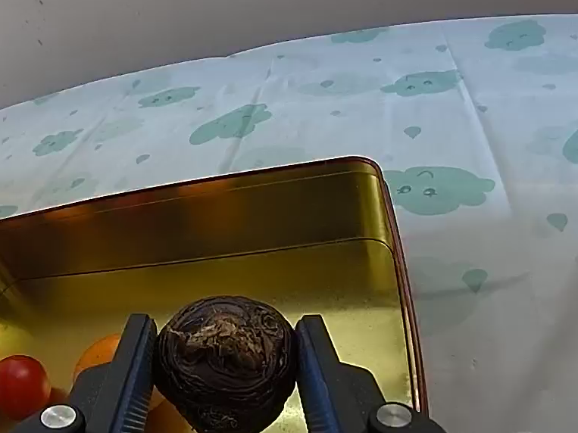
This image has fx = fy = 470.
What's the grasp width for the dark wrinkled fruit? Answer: ~3.5 centimeters
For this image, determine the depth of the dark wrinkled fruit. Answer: ~10.5 centimeters
